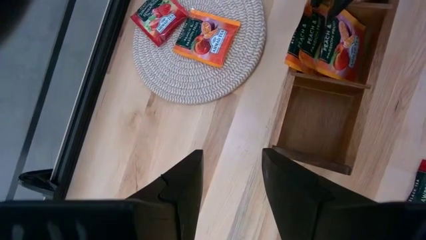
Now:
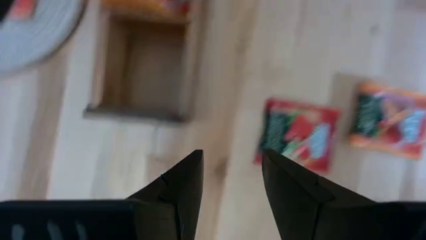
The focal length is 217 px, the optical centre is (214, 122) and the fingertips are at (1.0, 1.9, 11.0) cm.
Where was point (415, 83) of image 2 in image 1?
out of view
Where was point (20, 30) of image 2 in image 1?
[212, 73]
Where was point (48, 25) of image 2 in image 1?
[232, 73]
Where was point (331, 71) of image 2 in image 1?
out of view
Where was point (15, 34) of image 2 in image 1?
[209, 76]
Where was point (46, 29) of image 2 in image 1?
[230, 75]
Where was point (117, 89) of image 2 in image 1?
[288, 132]
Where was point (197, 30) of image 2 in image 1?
[369, 93]
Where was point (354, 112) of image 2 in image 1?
out of view
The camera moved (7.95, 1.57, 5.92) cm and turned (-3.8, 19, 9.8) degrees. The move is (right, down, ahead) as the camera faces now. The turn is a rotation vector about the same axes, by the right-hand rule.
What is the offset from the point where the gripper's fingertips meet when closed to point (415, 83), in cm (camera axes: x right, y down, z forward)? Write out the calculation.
Match in image 1: out of view, so can't triangulate
Estimated depth ≈ 21.6 cm
Right of the camera ≈ 20.4 cm
Down from the camera ≈ -4.0 cm
From the fingertips = (right, down, depth) - fingertips = (20.4, -4.0, 21.6) - (1.0, 1.9, 11.0) = (19.4, -5.9, 10.6) cm
Between the fingers? no
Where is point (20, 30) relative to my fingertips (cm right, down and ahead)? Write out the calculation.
Match in image 1: (212, 73)
Lens distortion: small
Without the rotation = (212, 73) rotated by (3.8, -19, -9.8) degrees = (126, 61)
Parallax in x = 126 - 20 = 106 px
Pixels from centre = 126 - 214 = -88 px
Depth = (focal length * move right - pixels from centre * move ahead) / parallax = (217 * 7.95 - (-88) * 5.92) / 106 = (1725.15 - (-520.96)) / 106 = 2246.11 / 106 = 21.2 cm
Right of the camera ≈ -19.3 cm
Down from the camera ≈ -9.1 cm
From the fingertips = (right, down, depth) - fingertips = (-19.3, -9.1, 21.2) - (1.0, 1.9, 11.0) = (-20.3, -11.0, 10.2) cm
Between the fingers? no
